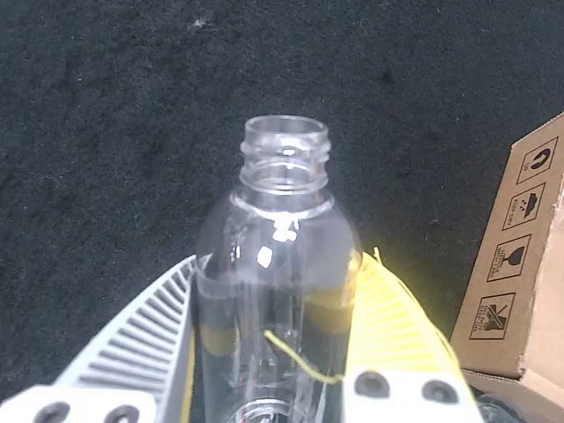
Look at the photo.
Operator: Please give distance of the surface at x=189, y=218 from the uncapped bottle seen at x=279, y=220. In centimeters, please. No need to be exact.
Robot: 11
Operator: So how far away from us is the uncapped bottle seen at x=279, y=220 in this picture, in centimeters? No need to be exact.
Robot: 10
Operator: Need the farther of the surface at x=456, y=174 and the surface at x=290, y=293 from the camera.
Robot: surface at x=456, y=174
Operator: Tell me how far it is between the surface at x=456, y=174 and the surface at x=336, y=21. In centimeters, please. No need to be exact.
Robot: 12
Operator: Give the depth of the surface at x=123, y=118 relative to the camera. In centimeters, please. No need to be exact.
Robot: 21
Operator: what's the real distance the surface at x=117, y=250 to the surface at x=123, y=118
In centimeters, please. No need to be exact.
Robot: 7
